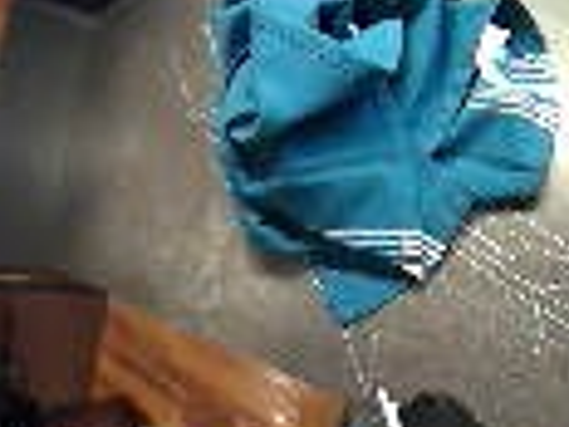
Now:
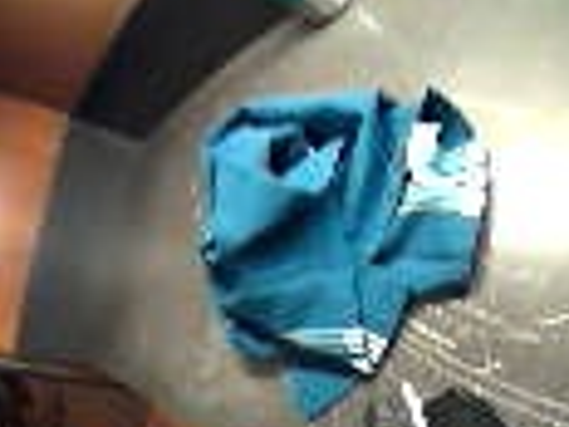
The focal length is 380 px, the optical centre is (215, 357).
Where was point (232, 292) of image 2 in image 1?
[264, 178]
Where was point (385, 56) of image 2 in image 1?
out of view
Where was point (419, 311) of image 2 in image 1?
[479, 220]
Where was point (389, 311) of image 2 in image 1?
[450, 214]
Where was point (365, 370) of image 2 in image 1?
[417, 275]
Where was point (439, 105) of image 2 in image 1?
[511, 8]
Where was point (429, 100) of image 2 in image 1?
[502, 0]
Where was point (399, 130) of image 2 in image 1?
[464, 22]
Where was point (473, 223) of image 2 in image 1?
[546, 135]
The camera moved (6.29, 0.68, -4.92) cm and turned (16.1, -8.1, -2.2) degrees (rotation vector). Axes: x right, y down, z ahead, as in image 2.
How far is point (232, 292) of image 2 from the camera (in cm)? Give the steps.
Match in image 1: (264, 178)
Lens distortion: too large to triangulate
Estimated depth ≈ 33.0 cm
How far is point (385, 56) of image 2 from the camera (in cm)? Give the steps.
Match in image 1: out of view, so can't triangulate
Estimated depth ≈ 29.3 cm
